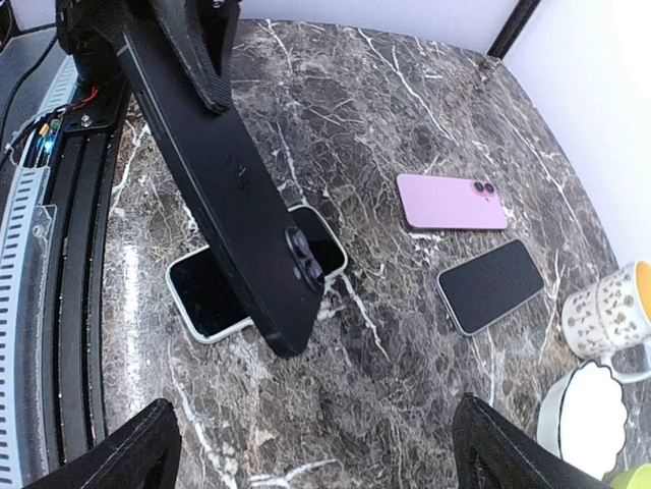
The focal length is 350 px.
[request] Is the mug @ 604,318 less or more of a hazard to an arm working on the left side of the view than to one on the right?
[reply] Less
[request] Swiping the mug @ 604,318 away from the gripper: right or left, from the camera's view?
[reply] Right
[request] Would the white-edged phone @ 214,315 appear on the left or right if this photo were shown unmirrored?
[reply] Left
